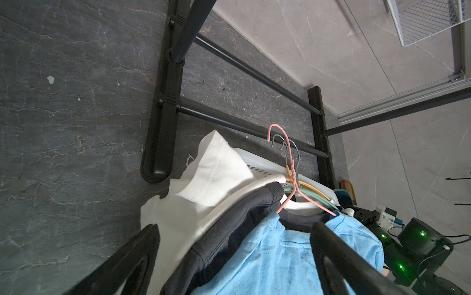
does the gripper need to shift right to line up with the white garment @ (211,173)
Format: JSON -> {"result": false}
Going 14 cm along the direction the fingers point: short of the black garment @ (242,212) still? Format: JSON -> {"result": false}
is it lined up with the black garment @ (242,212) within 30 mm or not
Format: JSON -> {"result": false}
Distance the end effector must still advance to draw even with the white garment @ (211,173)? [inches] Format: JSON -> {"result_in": 3.5}
